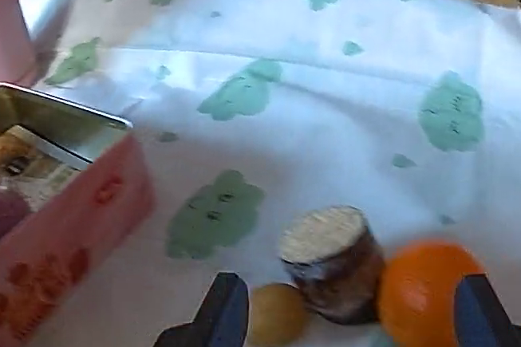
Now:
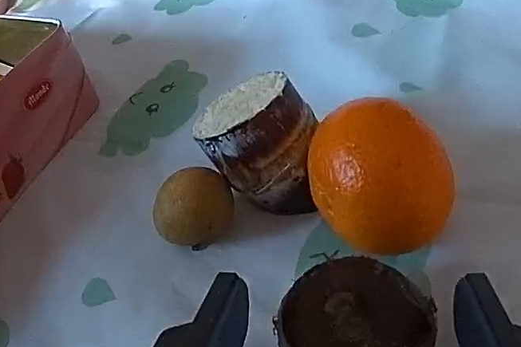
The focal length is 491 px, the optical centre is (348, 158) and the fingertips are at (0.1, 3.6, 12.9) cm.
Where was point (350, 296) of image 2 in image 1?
out of view
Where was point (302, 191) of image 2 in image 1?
[369, 309]
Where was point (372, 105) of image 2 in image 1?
[440, 248]
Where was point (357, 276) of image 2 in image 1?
out of view
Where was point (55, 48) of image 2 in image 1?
[126, 148]
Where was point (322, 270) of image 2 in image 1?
out of view
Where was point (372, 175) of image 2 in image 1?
[438, 303]
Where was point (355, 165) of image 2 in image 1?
[425, 295]
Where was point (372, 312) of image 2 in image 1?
out of view
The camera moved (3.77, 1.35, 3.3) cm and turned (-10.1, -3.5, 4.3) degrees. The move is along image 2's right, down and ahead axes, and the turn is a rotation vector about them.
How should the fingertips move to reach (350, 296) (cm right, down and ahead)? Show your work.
Same point in image 1: out of view, so can't triangulate
Depth ~ 11.6 cm
Right of the camera = (x - centre x) * depth / focal length = (350 - 348) * 11.6 / 491 = 0.0 cm
Down from the camera = (y - centre y) * depth / focal length = (296 - 158) * 11.6 / 491 = 3.3 cm
From the fingertips = (right, down, depth) - fingertips = (0.0, 3.3, 11.6) - (0.1, 3.6, 12.9) = (-0.1, -0.3, -1.3) cm
Between the fingers? yes
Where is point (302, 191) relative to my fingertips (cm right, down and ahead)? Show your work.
Same point in image 1: (369, 309)
Lens distortion: small
Without the rotation = (369, 309) rotated by (10.1, 3.5, -4.3) degrees = (406, 216)
Disparity in x = 406 - 302 = 104 px
Pixels from centre = 406 - 348 = 58 px
Depth = (focal length * move right - pixels from centre * move ahead) / disparity = (491 * 3.77 - 58 * 3.3) / 104 = (1851.07 - 191.4) / 104 = 1659.67 / 104 = 16.0 cm
Right of the camera = (x - centre x) * depth / focal length = (302 - 348) * 16.0 / 491 = -1.5 cm
Down from the camera = (y - centre y) * depth / focal length = (191 - 158) * 16.0 / 491 = 1.1 cm
From the fingertips = (right, down, depth) - fingertips = (-1.5, 1.1, 16.0) - (0.1, 3.6, 12.9) = (-1.6, -2.5, 3.1) cm
Between the fingers? no
